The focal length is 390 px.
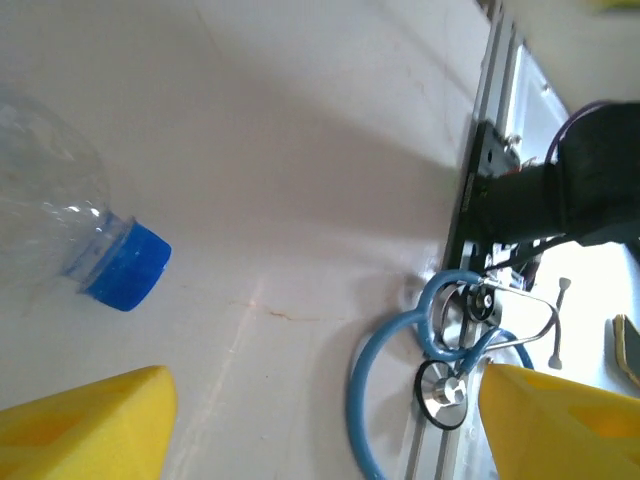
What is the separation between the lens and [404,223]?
0.957 feet

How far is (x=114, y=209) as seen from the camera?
0.168 meters

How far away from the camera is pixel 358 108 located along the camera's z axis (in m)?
0.284

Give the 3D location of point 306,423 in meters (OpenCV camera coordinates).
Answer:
(-0.007, 0.098, 0.208)

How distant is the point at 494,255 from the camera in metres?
0.340

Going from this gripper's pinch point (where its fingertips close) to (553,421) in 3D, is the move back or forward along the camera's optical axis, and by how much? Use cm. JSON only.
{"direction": "back", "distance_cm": 2.9}

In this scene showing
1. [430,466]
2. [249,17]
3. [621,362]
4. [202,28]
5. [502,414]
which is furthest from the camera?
[621,362]

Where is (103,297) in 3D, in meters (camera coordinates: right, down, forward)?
(-0.074, 0.020, 0.133)

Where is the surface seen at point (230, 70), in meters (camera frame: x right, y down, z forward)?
(-0.051, -0.095, 0.221)

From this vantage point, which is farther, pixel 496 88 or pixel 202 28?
pixel 496 88

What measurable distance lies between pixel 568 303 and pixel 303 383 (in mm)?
378

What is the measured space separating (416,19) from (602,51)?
1.055 feet

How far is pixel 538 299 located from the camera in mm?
378

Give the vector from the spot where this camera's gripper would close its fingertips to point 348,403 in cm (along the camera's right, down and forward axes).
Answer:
(1.4, 5.9, 13.2)

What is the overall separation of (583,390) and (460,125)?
33.9cm

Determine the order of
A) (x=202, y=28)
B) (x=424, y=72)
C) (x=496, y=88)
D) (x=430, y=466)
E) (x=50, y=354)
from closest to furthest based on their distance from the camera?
(x=50, y=354)
(x=202, y=28)
(x=430, y=466)
(x=424, y=72)
(x=496, y=88)

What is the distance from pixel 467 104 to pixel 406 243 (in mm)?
190

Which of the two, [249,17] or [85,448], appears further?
[249,17]

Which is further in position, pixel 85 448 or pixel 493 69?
pixel 493 69

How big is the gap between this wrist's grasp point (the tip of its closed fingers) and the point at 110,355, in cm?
10.9

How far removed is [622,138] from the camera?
9.90 inches

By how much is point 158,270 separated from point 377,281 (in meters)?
0.156

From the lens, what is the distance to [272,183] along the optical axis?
22.4 cm

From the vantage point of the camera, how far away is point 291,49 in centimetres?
25.3

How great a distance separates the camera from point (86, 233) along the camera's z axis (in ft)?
0.527

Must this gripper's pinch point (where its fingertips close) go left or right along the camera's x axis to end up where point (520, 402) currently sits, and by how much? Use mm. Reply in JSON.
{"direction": "right", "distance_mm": 37}

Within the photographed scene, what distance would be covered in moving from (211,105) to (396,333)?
18.1 cm
